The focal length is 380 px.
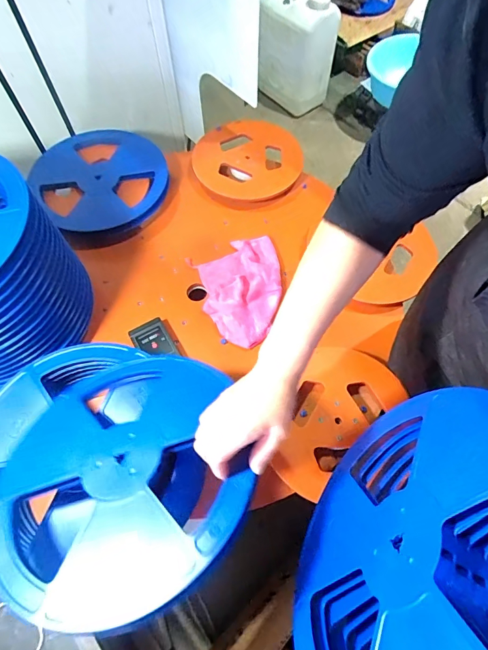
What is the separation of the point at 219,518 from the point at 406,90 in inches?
16.11

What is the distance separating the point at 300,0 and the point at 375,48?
326 mm

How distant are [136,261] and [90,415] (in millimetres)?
426

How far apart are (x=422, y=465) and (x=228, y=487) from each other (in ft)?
0.663

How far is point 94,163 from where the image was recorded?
904 millimetres

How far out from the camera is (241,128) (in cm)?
97.0

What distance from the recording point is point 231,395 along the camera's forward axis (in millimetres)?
448

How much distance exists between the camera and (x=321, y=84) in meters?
1.614

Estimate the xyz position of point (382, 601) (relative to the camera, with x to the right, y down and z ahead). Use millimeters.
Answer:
(119, 239, 331)

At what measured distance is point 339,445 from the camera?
0.654m

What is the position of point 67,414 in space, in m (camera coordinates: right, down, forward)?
(-0.245, 0.124, 0.532)

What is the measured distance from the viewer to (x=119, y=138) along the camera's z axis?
93.8 cm

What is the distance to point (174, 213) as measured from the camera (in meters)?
0.903

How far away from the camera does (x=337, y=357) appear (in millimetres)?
720

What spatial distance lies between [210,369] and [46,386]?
0.247m

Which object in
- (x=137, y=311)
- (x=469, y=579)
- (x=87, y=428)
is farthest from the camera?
(x=137, y=311)

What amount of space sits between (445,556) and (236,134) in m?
0.949

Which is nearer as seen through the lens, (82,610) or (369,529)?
(82,610)

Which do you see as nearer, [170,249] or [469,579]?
[469,579]

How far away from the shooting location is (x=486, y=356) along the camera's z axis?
39.2 cm

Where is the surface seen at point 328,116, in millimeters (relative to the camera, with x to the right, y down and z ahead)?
(375, -920, 1694)

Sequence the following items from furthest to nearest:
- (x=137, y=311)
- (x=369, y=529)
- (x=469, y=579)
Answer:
1. (x=137, y=311)
2. (x=369, y=529)
3. (x=469, y=579)

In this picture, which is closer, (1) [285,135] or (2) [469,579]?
(2) [469,579]
